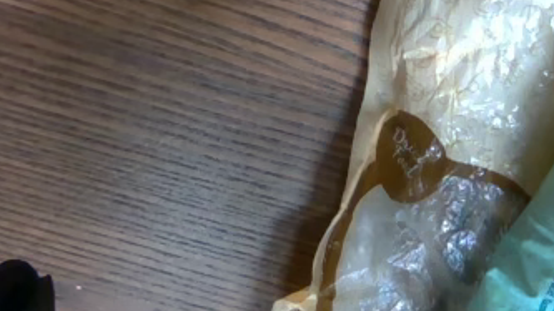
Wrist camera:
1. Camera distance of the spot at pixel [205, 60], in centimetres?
15.2 cm
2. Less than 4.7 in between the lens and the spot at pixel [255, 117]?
no
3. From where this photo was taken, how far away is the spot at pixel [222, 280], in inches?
7.3 in
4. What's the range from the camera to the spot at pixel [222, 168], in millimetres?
167 mm
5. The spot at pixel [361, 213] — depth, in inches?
5.9 in
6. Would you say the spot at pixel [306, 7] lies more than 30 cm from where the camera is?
no
